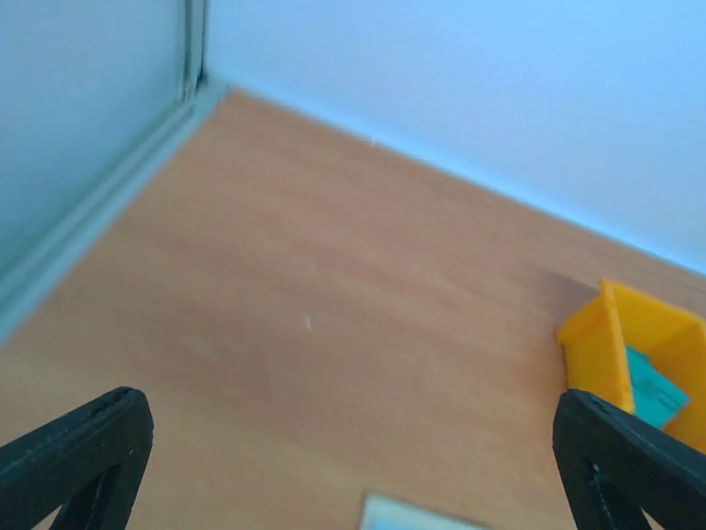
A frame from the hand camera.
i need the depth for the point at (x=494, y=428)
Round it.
It's 0.37 m away.

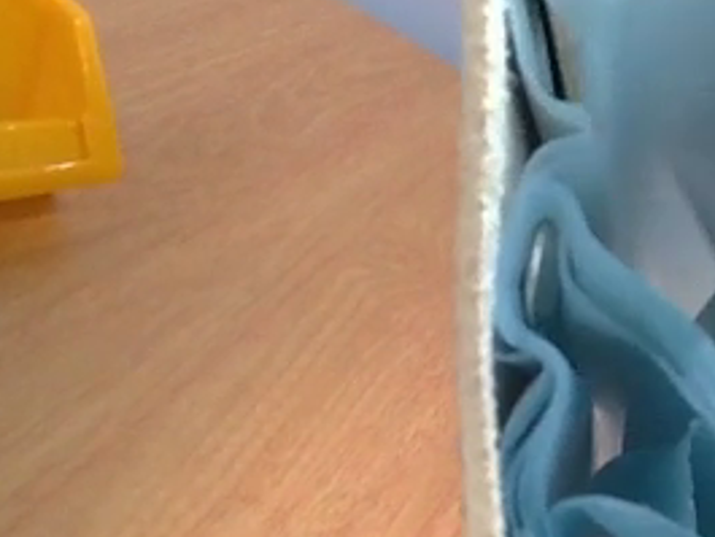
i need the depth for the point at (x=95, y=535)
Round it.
It's 0.36 m away.

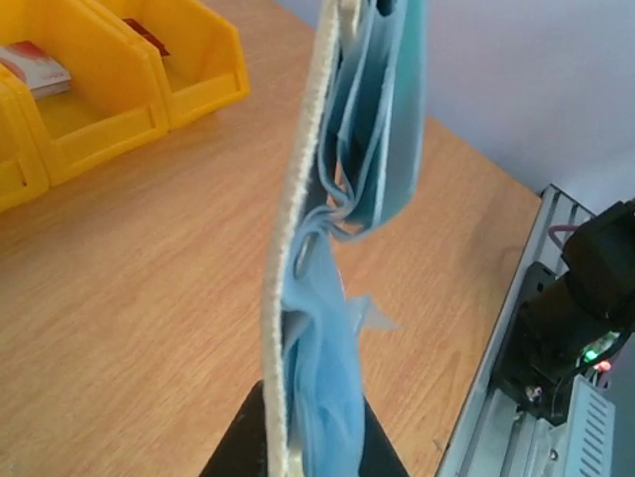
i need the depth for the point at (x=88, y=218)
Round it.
It's 0.38 m away.

